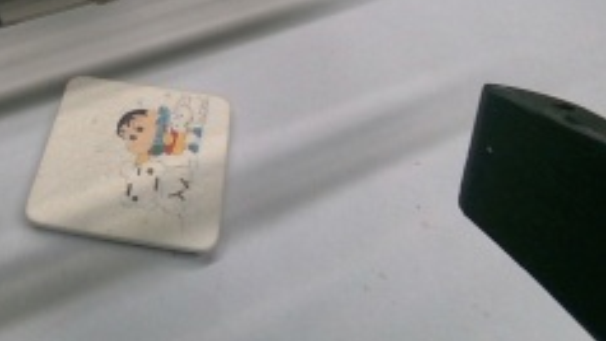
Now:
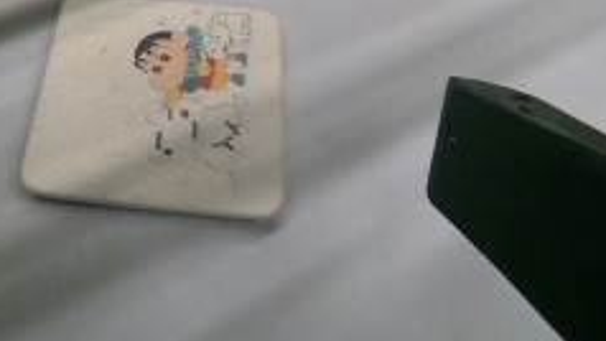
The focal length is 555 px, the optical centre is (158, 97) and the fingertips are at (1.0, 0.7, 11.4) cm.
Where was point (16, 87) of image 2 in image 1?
[27, 145]
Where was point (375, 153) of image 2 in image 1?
[294, 209]
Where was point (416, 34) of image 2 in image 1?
[339, 118]
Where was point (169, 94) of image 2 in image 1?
[140, 156]
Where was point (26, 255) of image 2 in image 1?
[24, 269]
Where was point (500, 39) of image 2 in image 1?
[402, 126]
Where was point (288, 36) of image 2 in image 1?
[236, 117]
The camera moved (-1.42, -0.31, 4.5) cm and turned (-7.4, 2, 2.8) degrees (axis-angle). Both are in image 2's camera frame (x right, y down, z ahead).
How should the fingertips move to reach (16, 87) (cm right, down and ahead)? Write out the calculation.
In image 1: (27, 145)
Lens distortion: small
With the camera's turn undone = (27, 145) rotated by (7.4, -2, -2.8) degrees = (8, 80)
Parallax in x = 8 − 16 = -8 px, too small to triangulate
Estimated depth ≈ 14.0 cm
Right of the camera = (x − centre x) × depth ÷ focal length = (16 − 158) × 14.0 ÷ 555 = -3.6 cm
Down from the camera = (y − centre y) × depth ÷ focal length = (87 − 97) × 14.0 ÷ 555 = -0.3 cm
From the fingertips = (right, down, depth) − fingertips = (-3.6, -0.3, 14.0) − (1.0, 0.7, 11.4) = (-4.6, -1.0, 2.6) cm
Between the fingers? no
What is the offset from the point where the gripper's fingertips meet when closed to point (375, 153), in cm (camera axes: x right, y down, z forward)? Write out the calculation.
In image 1: (294, 209)
Lens distortion: small
With the camera's turn undone = (294, 209) rotated by (7.4, -2, -2.8) degrees = (275, 129)
Parallax in x = 275 − 375 = -100 px
Pixels from centre = 275 − 158 = 117 px
Depth = (focal length × move right − pixels from centre × move ahead) ÷ parallax = (555 × (-1.42) − 117 × 4.5) ÷ (-100) = (-788.1 − 526.5) ÷ (-100) = -1314.6 ÷ (-100) = 13.1 cm
Right of the camera = (x − centre x) × depth ÷ focal length = (375 − 158) × 13.1 ÷ 555 = 5.1 cm
Down from the camera = (y − centre y) × depth ÷ focal length = (153 − 97) × 13.1 ÷ 555 = 1.3 cm
From the fingertips = (right, down, depth) − fingertips = (5.1, 1.3, 13.1) − (1.0, 0.7, 11.4) = (4.1, 0.6, 1.7) cm
Between the fingers? maybe
